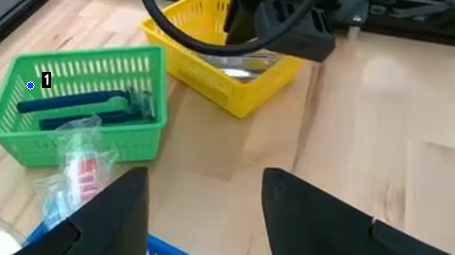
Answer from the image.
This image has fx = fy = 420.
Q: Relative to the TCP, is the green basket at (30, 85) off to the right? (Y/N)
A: N
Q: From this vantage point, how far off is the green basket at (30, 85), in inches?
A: Looks like 17.0 inches.
